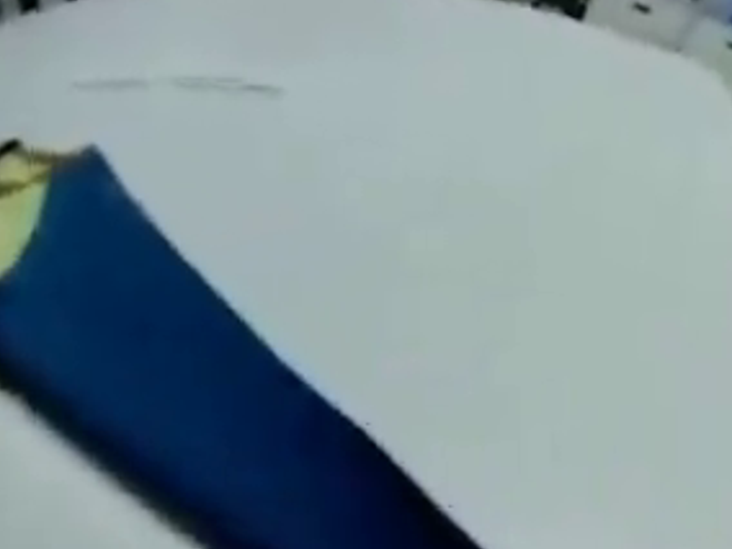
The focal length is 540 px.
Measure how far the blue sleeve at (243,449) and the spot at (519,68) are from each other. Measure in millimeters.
~515 mm

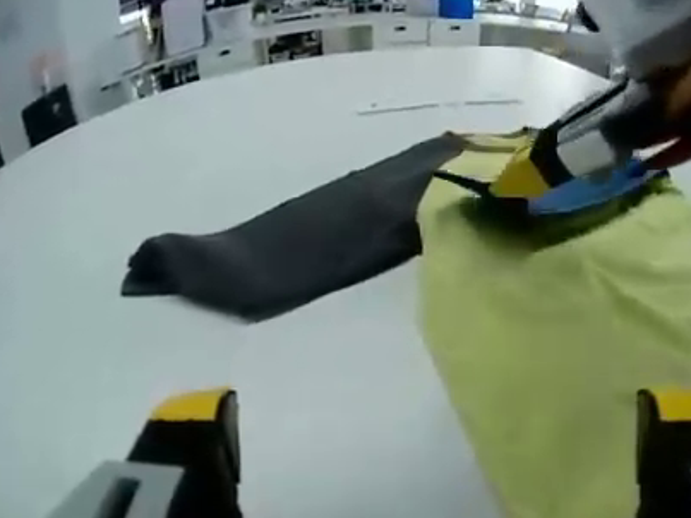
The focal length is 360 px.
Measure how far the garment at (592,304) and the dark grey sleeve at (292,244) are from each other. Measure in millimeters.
~239 mm

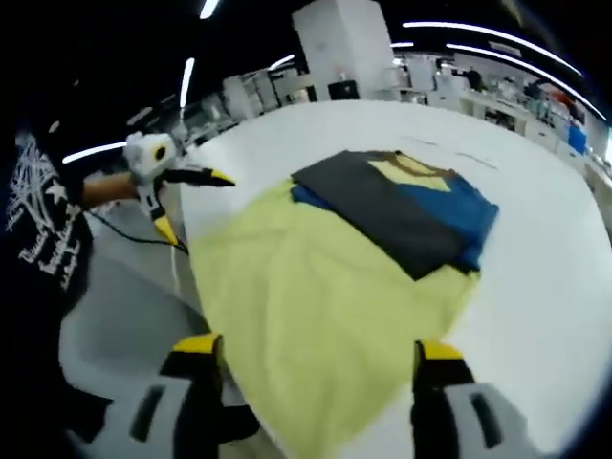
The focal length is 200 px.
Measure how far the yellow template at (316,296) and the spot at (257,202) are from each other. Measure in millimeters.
~232 mm

